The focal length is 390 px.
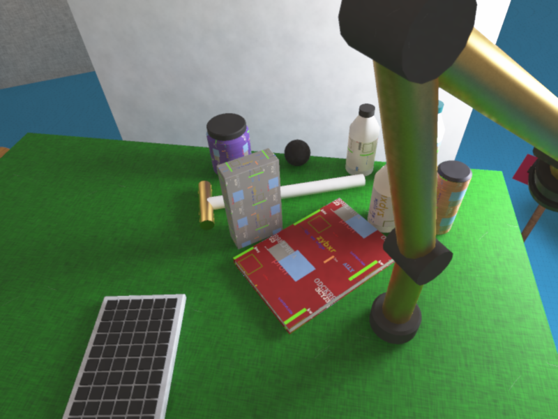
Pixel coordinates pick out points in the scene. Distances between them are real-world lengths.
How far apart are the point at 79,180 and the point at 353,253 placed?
60.8 centimetres

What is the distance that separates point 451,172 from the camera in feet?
2.036

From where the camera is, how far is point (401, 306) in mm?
520

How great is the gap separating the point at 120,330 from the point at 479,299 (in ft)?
1.806

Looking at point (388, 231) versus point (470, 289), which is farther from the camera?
point (388, 231)

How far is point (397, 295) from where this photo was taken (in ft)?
1.666

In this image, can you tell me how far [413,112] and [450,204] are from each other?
0.426 m

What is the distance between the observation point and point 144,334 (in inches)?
22.73

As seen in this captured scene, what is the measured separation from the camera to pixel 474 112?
2530 mm

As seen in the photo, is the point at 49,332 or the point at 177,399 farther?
the point at 49,332

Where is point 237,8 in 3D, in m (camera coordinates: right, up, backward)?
(-0.108, 0.524, -1.023)

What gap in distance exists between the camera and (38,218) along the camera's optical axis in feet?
2.552

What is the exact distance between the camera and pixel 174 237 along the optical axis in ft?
2.392

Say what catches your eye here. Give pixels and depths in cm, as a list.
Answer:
- box (252, 197): 63.2 cm
- ball (297, 152): 81.4 cm
- hammer (286, 191): 76.9 cm
- book (314, 262): 65.5 cm

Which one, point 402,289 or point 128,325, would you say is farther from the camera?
point 128,325

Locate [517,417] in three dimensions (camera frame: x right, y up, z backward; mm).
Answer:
(301, -262, -495)

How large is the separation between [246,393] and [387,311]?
0.730 feet

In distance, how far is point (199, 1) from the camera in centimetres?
103.0
